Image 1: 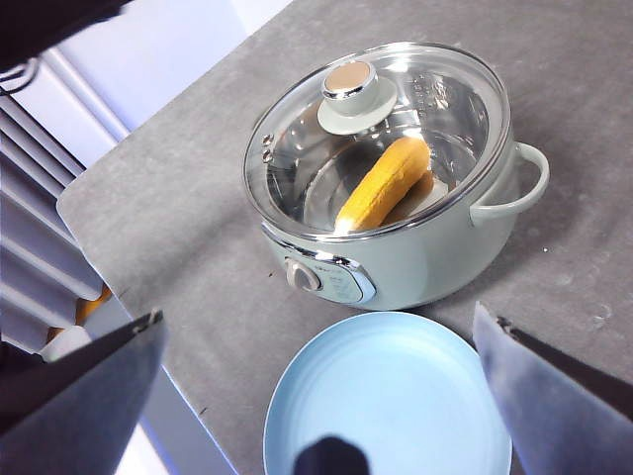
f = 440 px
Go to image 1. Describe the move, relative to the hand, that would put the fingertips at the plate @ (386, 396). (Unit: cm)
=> right 5.3, then down 19.4, then forward 19.2
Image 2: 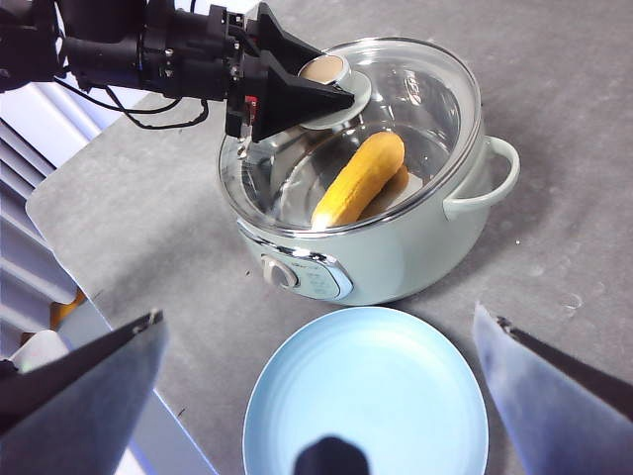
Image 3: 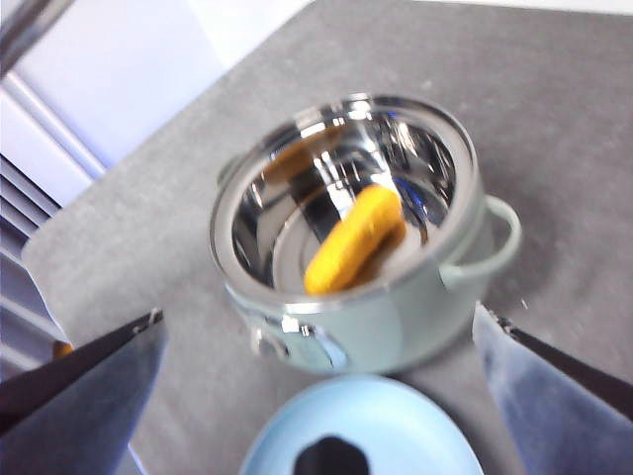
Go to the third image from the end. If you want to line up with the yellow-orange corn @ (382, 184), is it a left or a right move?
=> right
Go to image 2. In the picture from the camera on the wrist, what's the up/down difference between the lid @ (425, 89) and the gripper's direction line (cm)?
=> up 4.9
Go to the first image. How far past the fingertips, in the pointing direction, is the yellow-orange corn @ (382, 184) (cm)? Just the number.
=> 29.3
